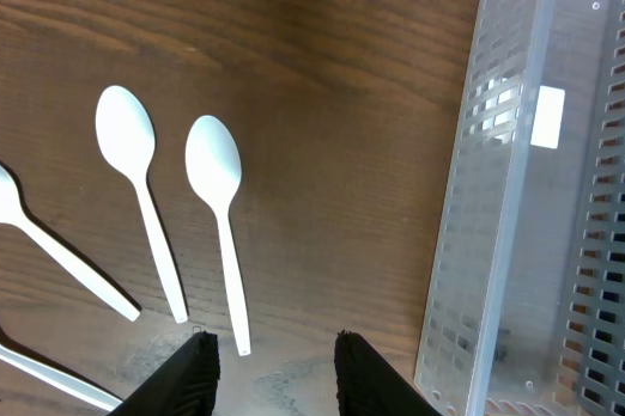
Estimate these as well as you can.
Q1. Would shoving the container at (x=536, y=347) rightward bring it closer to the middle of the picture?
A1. No

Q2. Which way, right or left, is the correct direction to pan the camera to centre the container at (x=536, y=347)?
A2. Right

